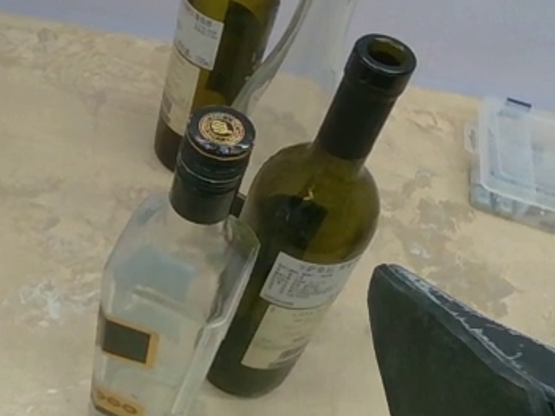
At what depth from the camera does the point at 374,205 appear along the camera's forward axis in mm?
385

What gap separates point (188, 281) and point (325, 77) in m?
0.178

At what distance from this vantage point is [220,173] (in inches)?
10.96

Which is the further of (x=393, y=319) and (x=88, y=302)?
(x=88, y=302)

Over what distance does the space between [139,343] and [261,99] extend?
0.183 meters

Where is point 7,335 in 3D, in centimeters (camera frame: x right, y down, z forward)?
(-19.7, 9.3, 48.7)

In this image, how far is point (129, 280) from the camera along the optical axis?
0.324m

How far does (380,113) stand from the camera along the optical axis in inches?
12.92

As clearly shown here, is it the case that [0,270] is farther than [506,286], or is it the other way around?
[506,286]

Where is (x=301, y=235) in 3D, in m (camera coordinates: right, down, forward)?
(0.011, 0.014, 0.371)

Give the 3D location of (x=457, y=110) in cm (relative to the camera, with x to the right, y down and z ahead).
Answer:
(20.1, -11.2, 79.9)

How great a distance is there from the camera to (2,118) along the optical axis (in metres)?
0.613

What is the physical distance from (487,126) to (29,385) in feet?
1.686

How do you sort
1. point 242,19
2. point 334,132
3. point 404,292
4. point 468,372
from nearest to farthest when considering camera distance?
point 468,372
point 404,292
point 334,132
point 242,19

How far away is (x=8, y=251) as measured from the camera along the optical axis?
529mm

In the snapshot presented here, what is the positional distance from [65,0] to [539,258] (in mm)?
549

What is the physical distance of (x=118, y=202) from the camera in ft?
1.933

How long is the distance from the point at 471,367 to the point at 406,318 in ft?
0.095

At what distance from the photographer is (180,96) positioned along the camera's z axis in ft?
1.837

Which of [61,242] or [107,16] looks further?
[107,16]

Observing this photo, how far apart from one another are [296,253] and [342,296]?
0.226 metres

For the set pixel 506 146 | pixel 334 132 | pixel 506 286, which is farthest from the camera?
pixel 506 146

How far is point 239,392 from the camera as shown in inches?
19.75
